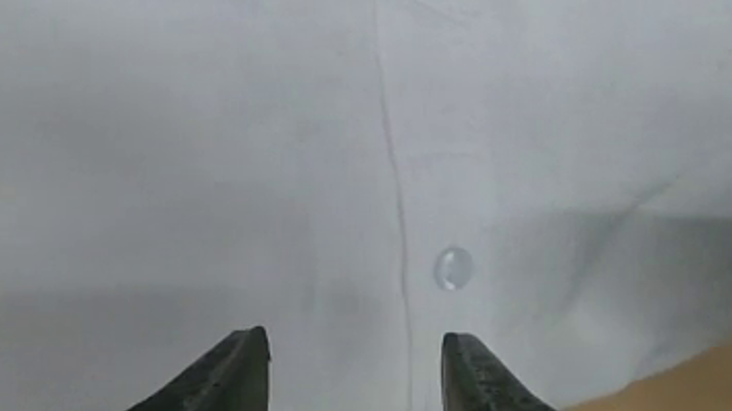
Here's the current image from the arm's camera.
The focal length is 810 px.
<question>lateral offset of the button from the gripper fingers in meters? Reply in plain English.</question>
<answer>Roughly 0.026 m right.</answer>
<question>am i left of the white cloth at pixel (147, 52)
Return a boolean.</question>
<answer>False</answer>
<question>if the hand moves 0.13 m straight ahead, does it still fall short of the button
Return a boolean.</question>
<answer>False</answer>
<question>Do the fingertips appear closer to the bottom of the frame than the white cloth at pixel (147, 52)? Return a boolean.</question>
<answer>True.</answer>
